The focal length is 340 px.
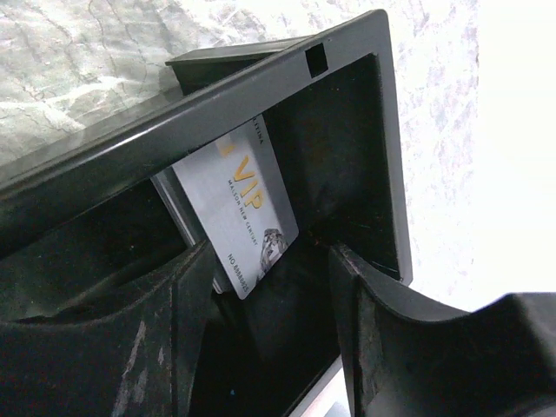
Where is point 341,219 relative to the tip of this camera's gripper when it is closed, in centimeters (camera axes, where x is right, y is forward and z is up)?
(3.0, 1.3, 1.1)

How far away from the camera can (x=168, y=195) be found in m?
0.142

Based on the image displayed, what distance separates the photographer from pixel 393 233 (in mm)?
143

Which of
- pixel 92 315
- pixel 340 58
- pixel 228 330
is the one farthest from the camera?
pixel 228 330

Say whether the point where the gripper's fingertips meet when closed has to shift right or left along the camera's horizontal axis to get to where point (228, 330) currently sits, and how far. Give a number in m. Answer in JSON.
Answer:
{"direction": "left", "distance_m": 0.023}

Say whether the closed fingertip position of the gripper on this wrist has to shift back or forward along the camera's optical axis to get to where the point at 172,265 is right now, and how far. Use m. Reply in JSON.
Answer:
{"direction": "back", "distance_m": 0.038}

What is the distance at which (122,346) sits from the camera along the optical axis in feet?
0.213

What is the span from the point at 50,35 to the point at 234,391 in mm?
144

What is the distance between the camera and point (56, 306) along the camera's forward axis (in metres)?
0.132

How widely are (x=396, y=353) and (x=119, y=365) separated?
2.05 inches

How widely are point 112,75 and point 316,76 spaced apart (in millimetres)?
83

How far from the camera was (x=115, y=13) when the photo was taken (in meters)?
0.121

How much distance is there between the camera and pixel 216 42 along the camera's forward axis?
15.0 centimetres

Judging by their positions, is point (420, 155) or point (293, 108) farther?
point (420, 155)

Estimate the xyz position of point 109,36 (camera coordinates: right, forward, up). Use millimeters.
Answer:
(-63, 122, 61)

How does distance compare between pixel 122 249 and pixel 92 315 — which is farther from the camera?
pixel 122 249

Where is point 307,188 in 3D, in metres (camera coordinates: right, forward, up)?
(0.011, 0.168, 0.008)

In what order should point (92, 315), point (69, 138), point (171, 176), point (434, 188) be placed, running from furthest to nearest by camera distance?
point (434, 188), point (171, 176), point (69, 138), point (92, 315)

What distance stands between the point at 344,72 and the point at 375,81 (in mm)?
11

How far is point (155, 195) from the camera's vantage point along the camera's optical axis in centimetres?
14.7

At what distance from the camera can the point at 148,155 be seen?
0.218 feet

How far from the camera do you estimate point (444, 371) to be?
0.170 ft

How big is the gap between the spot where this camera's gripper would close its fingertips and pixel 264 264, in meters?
0.039

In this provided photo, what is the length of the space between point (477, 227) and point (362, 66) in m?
0.434

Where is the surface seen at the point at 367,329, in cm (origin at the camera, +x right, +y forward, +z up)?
(2.1, 8.5, -3.1)

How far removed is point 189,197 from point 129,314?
81mm

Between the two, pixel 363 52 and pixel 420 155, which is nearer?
pixel 363 52
